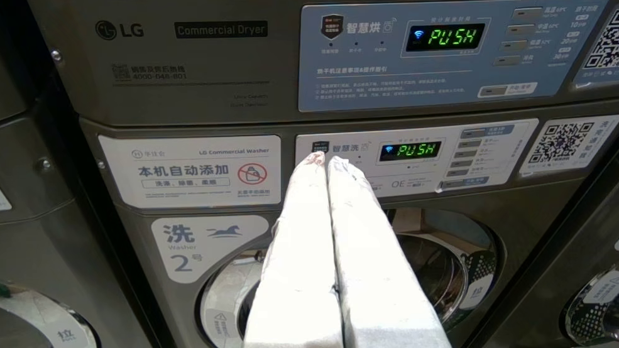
How far away does the surface at (243,254) sit from the point where this was shot? (in mm) Answer in JSON. Answer: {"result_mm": 580}
Distance from camera to the surface at (22,311) minus distance to the surface at (119,107): what is it? (in mm) Answer in JSON. Answer: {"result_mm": 225}
If you measured straight from the surface at (562,309) to the surface at (440,63) with a ruler, what would you get? (in mm) Answer in JSON. Answer: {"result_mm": 692}
From the camera, how far is the surface at (589,135)? (in mm) Answer in JSON. Answer: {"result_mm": 530}
